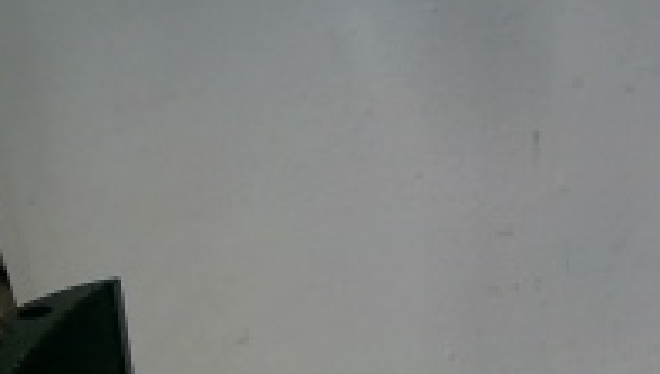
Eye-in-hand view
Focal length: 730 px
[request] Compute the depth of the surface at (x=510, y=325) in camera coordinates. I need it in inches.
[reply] 13.0 inches, roughly.
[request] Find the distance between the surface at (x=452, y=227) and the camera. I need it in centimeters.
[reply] I'd say 32.0 centimeters.
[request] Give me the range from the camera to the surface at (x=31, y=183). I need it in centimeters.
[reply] Maybe 32.6 centimeters.
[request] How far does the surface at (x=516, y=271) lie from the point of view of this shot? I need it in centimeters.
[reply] Roughly 32.4 centimeters.
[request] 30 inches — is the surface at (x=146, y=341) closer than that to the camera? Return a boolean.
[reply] True
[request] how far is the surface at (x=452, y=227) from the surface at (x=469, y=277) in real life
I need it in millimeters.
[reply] It comes to 25 millimeters.
